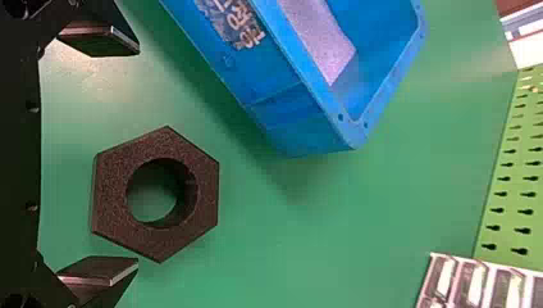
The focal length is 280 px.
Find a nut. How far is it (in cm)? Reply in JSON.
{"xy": [112, 193], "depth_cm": 17.8}
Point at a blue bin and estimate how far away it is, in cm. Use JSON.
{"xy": [282, 107], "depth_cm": 25.5}
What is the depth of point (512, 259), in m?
0.546
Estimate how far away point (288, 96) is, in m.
0.241
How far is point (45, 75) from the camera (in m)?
0.201
